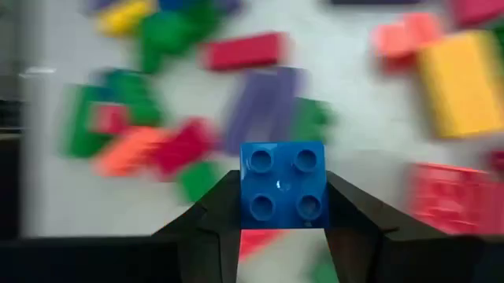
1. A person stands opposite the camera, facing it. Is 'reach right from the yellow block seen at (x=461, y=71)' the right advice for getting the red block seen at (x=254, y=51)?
yes
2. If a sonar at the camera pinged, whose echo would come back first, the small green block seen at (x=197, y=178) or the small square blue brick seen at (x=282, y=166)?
the small square blue brick
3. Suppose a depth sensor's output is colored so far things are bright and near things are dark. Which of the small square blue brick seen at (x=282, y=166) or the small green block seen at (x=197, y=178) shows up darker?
the small square blue brick
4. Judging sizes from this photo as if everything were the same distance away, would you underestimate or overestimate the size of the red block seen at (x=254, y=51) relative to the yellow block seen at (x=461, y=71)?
underestimate
